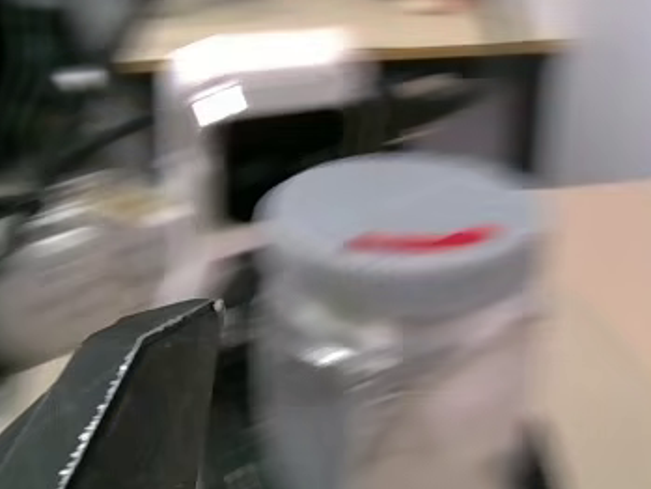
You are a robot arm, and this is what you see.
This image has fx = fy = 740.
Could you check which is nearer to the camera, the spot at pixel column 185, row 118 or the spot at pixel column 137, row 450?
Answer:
The spot at pixel column 137, row 450 sits closer.
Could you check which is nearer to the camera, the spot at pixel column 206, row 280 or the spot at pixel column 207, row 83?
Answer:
The spot at pixel column 207, row 83 sits closer.
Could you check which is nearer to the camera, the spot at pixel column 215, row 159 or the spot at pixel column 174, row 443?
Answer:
The spot at pixel column 174, row 443 sits closer.
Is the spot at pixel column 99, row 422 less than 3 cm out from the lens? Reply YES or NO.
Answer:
NO
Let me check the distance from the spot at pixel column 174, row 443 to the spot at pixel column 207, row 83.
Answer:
Roughly 11.9 cm in a straight line.
